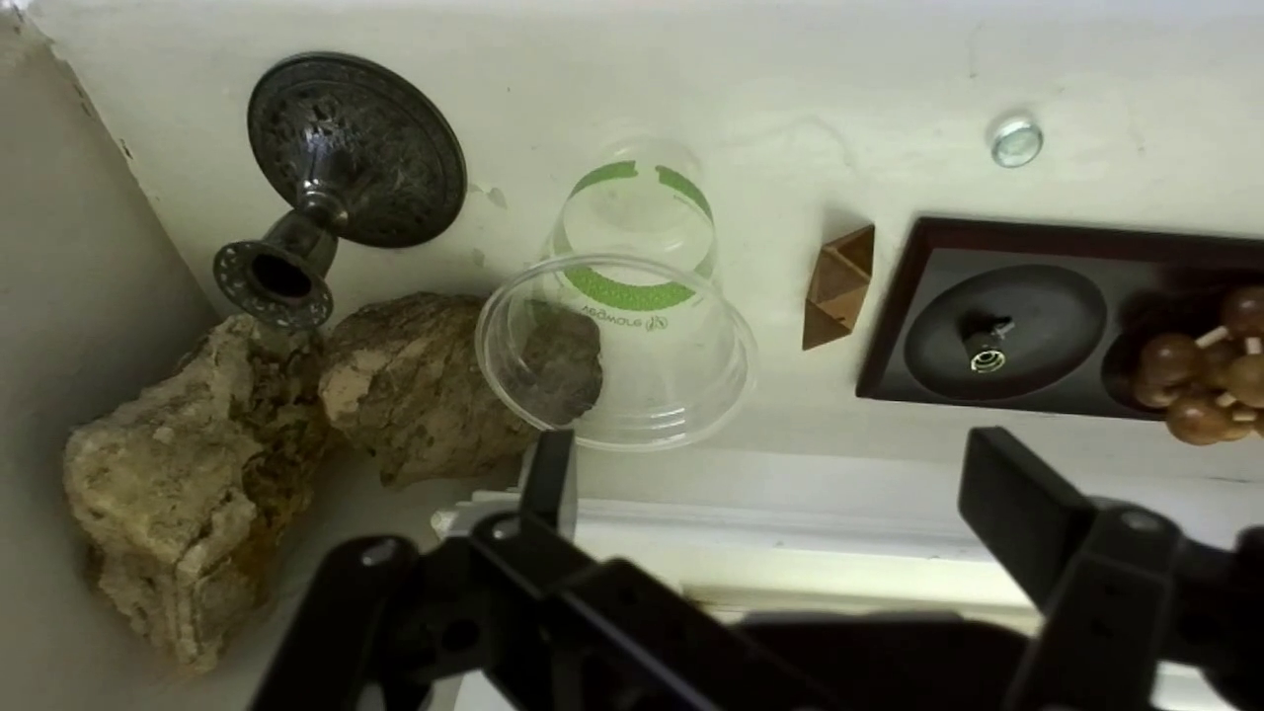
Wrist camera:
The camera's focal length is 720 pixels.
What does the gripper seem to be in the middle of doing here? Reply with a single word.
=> Grasping
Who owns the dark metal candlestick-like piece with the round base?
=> The photo can't tell me who owns it.
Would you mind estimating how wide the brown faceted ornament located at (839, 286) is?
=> 2.4 cm
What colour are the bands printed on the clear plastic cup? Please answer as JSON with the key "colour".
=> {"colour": "green"}
